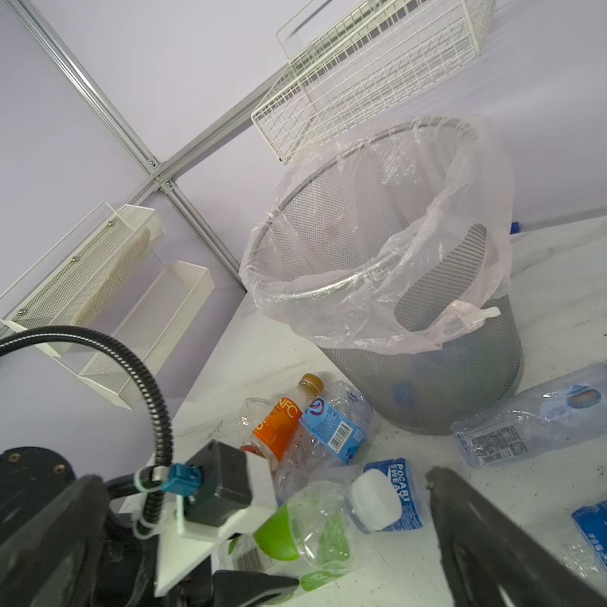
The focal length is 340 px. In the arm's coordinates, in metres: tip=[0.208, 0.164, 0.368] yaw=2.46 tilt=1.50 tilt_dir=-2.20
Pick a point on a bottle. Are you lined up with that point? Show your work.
Bottle: at (597, 399)
Spot straight below the gripper: below the picture
Gap right in the picture ≈ 0.161 m
Gap up in the picture ≈ 0.164 m
Picture right, in the arm's axes = (cos(yaw), sin(yaw)) = (cos(2.46), sin(2.46)) = (-0.777, 0.630)
Picture up, in the arm's axes = (-sin(yaw), cos(yaw)) = (-0.630, -0.777)
Move = gap right * picture right + gap up * picture up = 0.161 * (-0.777, 0.630) + 0.164 * (-0.630, -0.777) = (-0.228, -0.026) m
New position = tip + move = (0.208, 0.164) + (-0.228, -0.026) = (-0.020, 0.138) m
Length of the move = sqrt((-0.228)^2 + (-0.026)^2) = 0.229 m
Lined up (within 0.02 m)? 0.229 >= 0.02, so no
